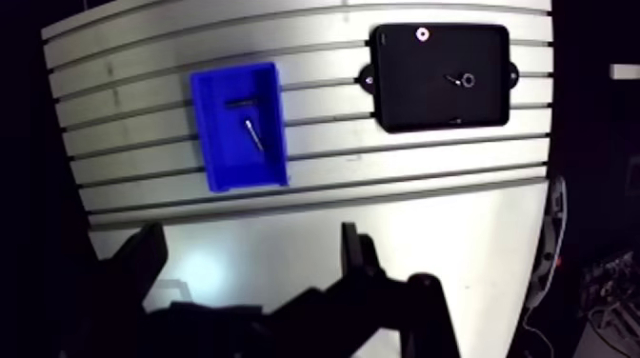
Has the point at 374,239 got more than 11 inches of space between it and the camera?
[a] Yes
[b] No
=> [a]
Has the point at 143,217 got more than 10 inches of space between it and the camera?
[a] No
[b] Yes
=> [b]
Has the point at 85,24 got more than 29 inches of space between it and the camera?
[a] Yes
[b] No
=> [b]
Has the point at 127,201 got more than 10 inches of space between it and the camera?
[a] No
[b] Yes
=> [b]
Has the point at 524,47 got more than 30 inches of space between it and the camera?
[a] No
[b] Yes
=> [a]
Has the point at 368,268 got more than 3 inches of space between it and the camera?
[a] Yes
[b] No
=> [a]
